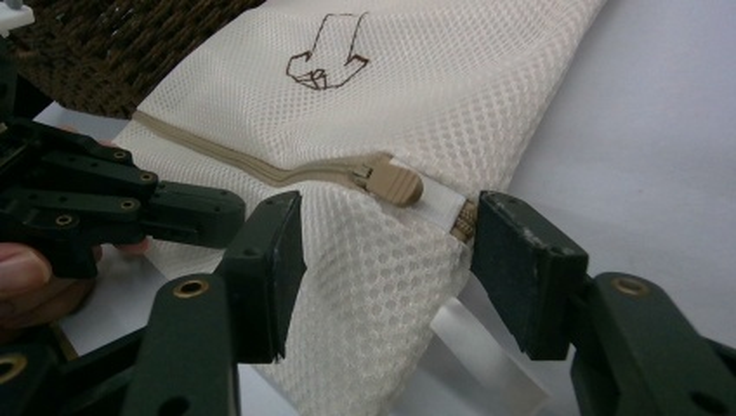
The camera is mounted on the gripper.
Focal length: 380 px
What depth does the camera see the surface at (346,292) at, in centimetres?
About 10cm.

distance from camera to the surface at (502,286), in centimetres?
8cm from the camera.

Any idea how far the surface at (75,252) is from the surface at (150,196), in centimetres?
About 4cm.

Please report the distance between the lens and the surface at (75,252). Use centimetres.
The surface at (75,252) sits about 16cm away.

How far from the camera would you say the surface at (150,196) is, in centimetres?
Around 16cm.

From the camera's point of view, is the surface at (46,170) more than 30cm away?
no

